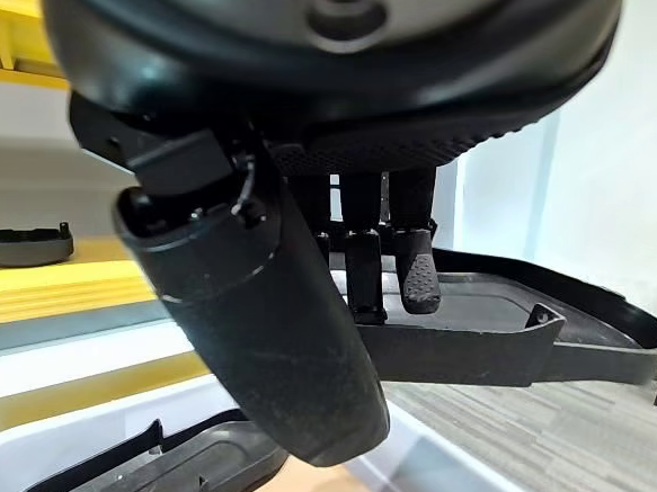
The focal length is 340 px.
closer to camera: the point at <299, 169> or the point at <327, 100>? I'd say the point at <327, 100>.
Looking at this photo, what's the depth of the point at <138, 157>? I'd say 55 mm.
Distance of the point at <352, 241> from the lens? Estimated at 134 mm.
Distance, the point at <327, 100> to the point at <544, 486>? 1177 mm
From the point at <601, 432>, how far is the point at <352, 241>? It comes to 1382 mm.
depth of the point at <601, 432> Around 1056 mm.
